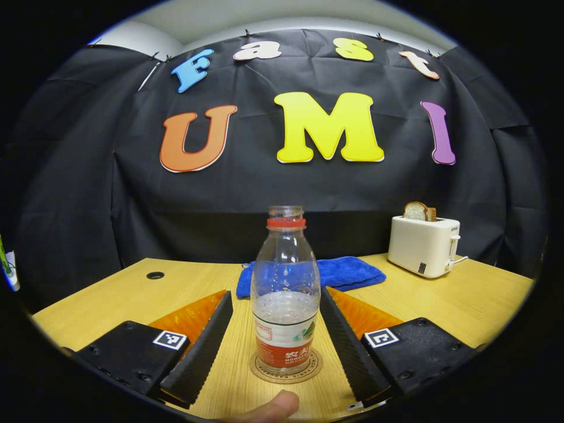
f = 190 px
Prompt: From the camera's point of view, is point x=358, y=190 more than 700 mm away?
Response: Nope.

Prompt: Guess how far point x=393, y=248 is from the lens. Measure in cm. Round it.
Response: The depth is 46 cm.

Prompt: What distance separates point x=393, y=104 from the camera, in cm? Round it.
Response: Depth: 47 cm.

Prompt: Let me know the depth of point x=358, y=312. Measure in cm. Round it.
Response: 10 cm or so.

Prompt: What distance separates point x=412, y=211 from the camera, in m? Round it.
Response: 0.42 m or so.

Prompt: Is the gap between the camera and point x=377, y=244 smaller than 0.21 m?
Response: Nope.

